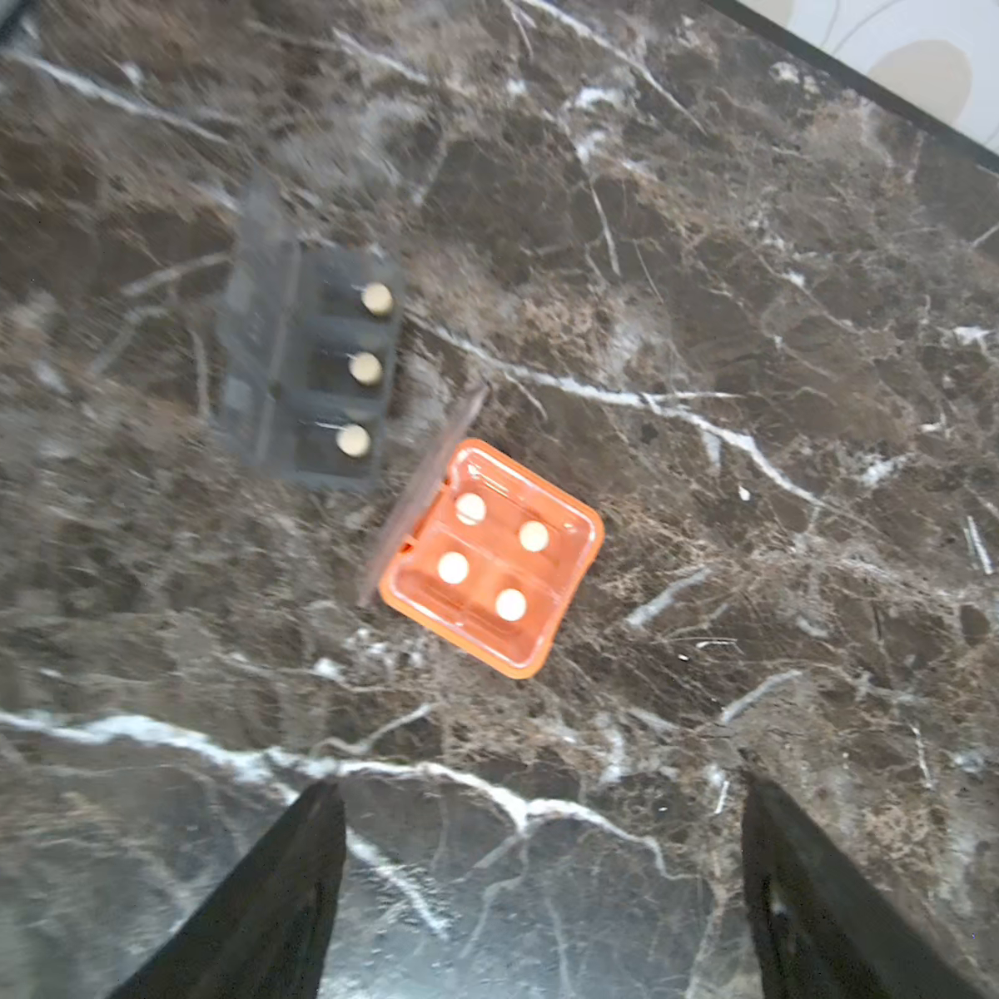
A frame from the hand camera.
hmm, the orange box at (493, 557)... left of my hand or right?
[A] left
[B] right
[A]
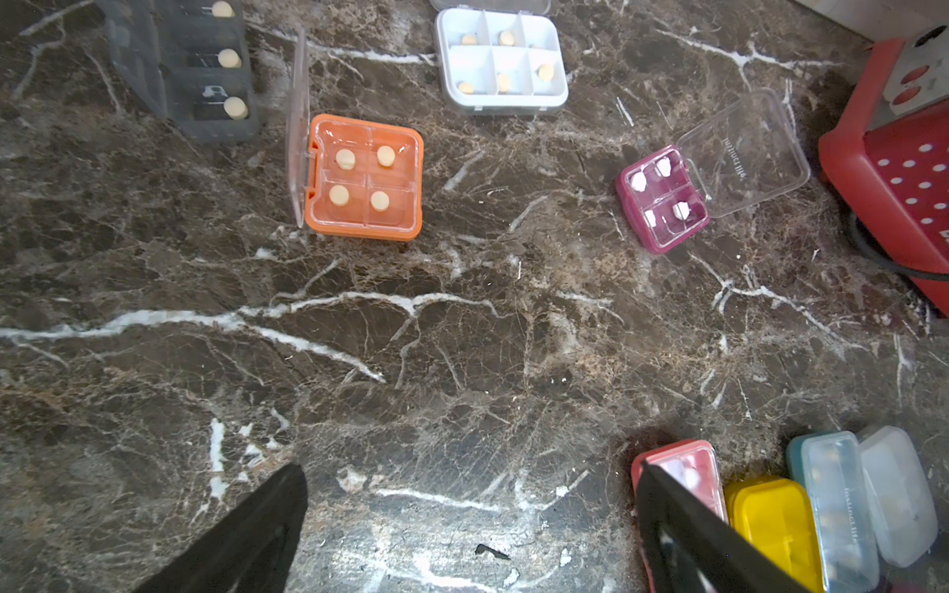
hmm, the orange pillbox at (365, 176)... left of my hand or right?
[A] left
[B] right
[A]
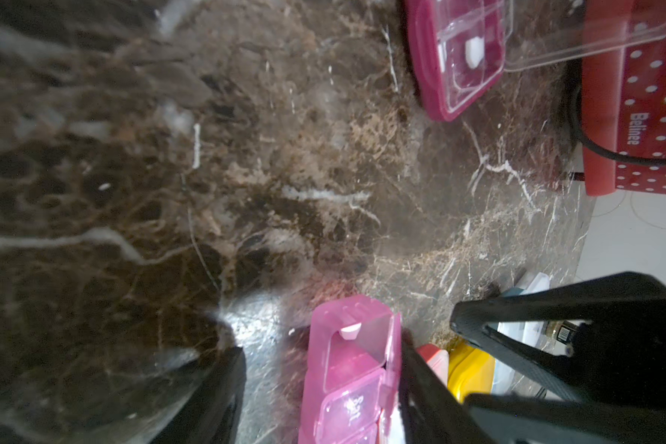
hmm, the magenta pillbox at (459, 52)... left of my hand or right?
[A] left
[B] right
[B]
